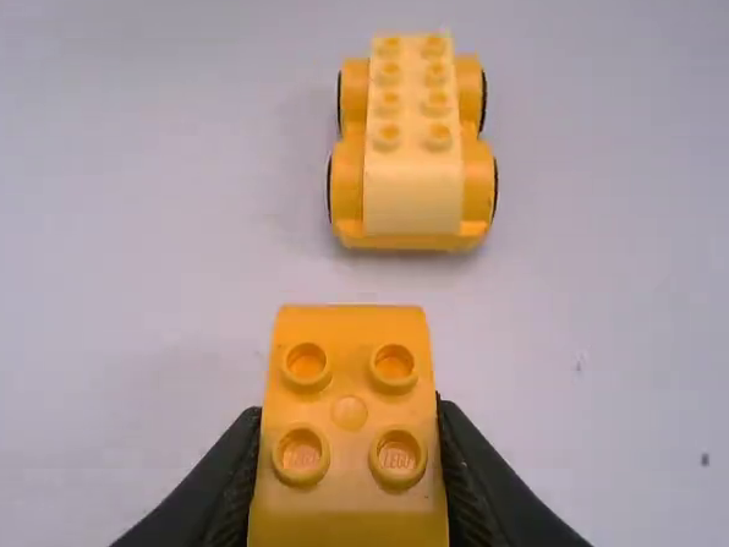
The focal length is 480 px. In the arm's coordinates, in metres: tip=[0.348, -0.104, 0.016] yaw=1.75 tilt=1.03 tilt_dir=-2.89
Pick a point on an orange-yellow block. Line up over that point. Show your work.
Orange-yellow block: at (350, 364)
Going straight down, the gripper lands at: (350, 431)
Offset right in the picture ≈ 0.002 m
Offset up in the picture ≈ 0.010 m
Picture right, in the arm's axes = (cos(yaw), sin(yaw)) = (cos(1.75), sin(1.75)) = (-0.178, 0.984)
Picture up, in the arm's axes = (-sin(yaw), cos(yaw)) = (-0.984, -0.178)
Move = offset right × picture right + offset up × picture up = 0.002 × (-0.178, 0.984) + 0.010 × (-0.984, -0.178) = (-0.010, 0.000) m
Target = tip + move = (0.348, -0.104) + (-0.010, 0.000) = (0.338, -0.104) m
Length of the move = √((-0.010)² + 0.000²) = 0.010 m
Lined up already (within 0.02 m)? 0.010 < 0.02, so yes
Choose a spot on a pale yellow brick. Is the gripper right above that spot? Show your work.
Pale yellow brick: at (412, 204)
Going straight down, the gripper lands at: (350, 431)
Offset right in the picture ≈ 0.018 m
Offset up in the picture ≈ 0.075 m
Picture right, in the arm's axes = (cos(yaw), sin(yaw)) = (cos(1.75), sin(1.75)) = (-0.178, 0.984)
Picture up, in the arm's axes = (-sin(yaw), cos(yaw)) = (-0.984, -0.178)
Move = offset right × picture right + offset up × picture up = 0.018 × (-0.178, 0.984) + 0.075 × (-0.984, -0.178) = (-0.077, 0.004) m
Target = tip + move = (0.348, -0.104) + (-0.077, 0.004) = (0.271, -0.100) m
Length of the move = √((-0.077)² + 0.004²) = 0.077 m
Lined up (within 0.02 m)? 0.077 ≥ 0.02, so no
